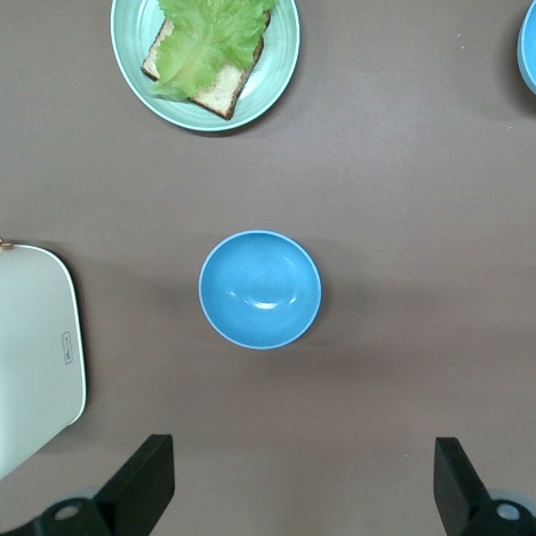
Q1. the depth at the plate located at (136, 17)? Measure in cm. A rough figure will do.
A1. 47 centimetres

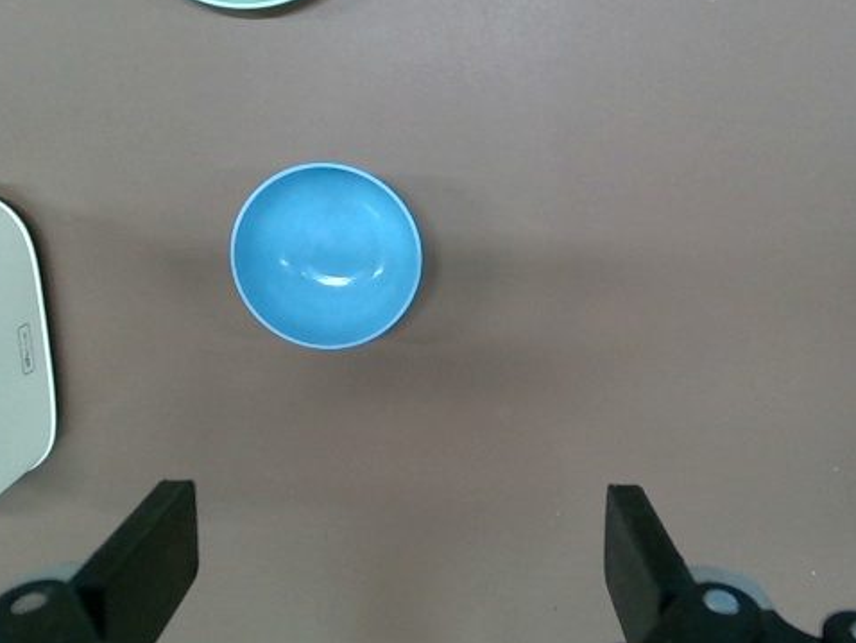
Q2. the depth at the blue bowl located at (325, 239)? Measure in cm. A rough figure will do.
A2. 53 centimetres

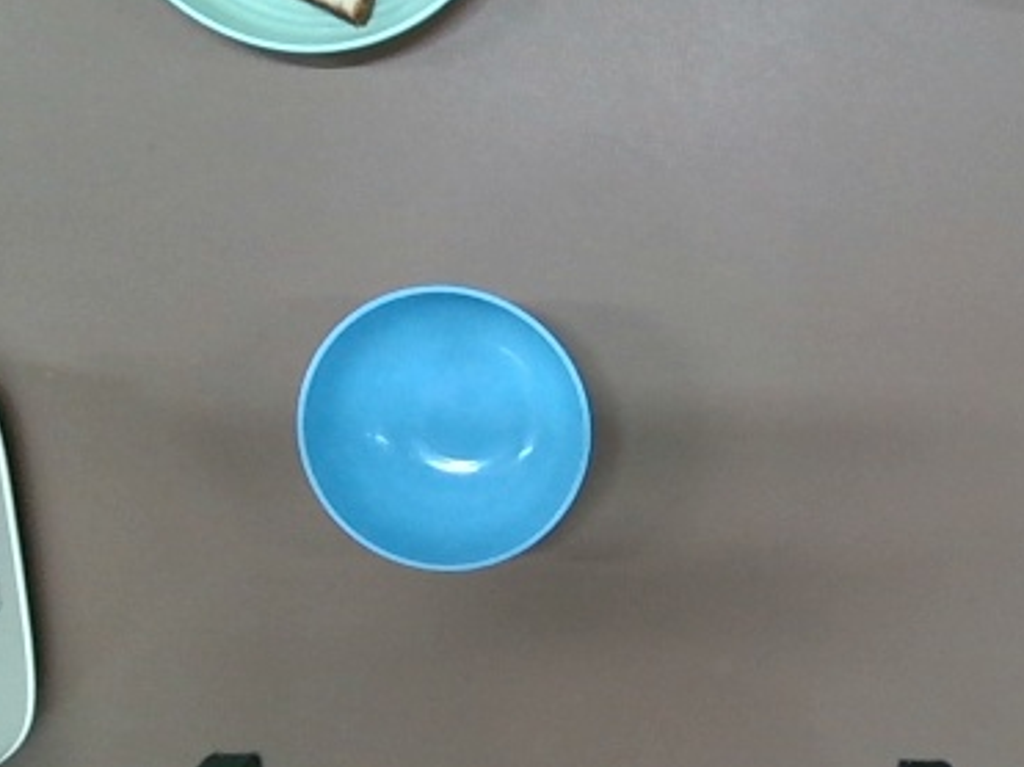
Q3. the depth at the blue bowl located at (442, 406)? Measure in cm. A rough figure will do.
A3. 54 centimetres

